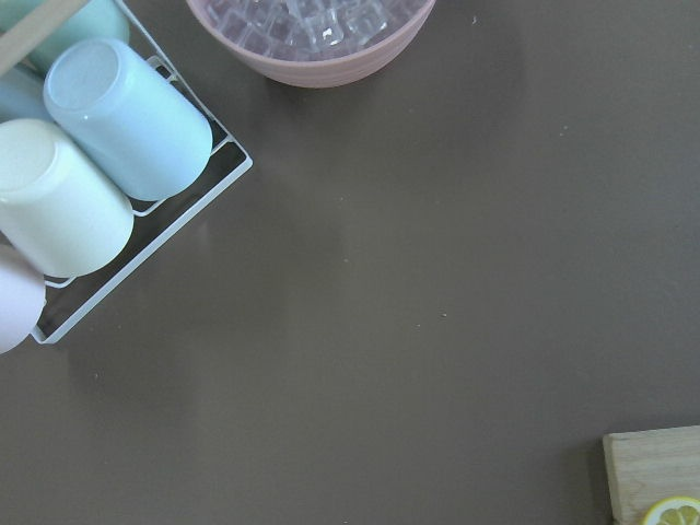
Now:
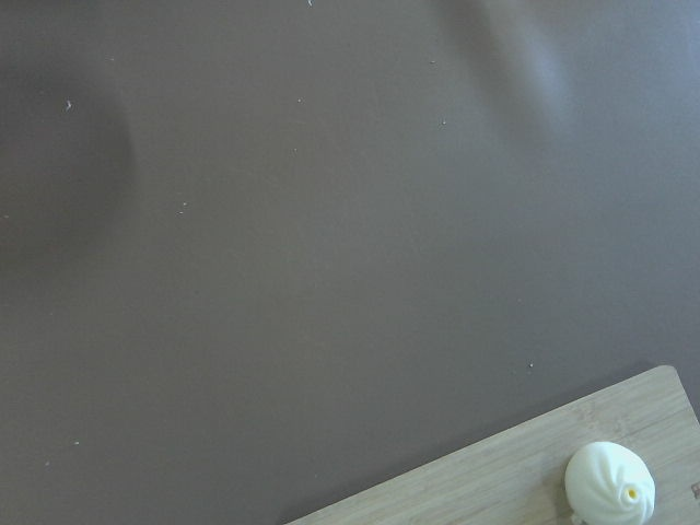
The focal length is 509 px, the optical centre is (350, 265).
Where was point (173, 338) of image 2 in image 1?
[539, 244]
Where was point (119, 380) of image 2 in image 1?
[488, 269]
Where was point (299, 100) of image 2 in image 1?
[690, 46]
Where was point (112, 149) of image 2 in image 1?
[508, 65]
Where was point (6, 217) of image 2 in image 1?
[412, 110]
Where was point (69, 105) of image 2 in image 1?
[476, 20]
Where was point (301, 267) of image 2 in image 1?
[668, 206]
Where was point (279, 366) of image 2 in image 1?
[632, 292]
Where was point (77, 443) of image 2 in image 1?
[445, 313]
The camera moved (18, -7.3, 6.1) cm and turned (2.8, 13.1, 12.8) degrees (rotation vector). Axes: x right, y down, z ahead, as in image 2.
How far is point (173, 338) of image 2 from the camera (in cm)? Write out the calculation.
Same point in image 1: (539, 244)
Lens distortion: small
Corrected for the turn = (539, 244) rotated by (-2.8, -13.1, -12.8) degrees = (410, 243)
Parallax in x = 410 - 173 = 237 px
Pixels from centre = 410 - 350 = 60 px
Depth = (focal length × move right - pixels from centre × move ahead) / parallax = (509 × 18 - 60 × 6.1) / 237 = (9162 - 366) / 237 = 8796 / 237 = 37.1 cm
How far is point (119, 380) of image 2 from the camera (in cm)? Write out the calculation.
Same point in image 1: (488, 269)
Lens distortion: small
Corrected for the turn = (488, 269) rotated by (-2.8, -13.1, -12.8) degrees = (370, 276)
Parallax in x = 370 - 119 = 251 px
Pixels from centre = 370 - 350 = 20 px
Depth = (focal length × move right - pixels from centre × move ahead) / parallax = (509 × 18 - 20 × 6.1) / 251 = (9162 - 122) / 251 = 9040 / 251 = 36.0 cm
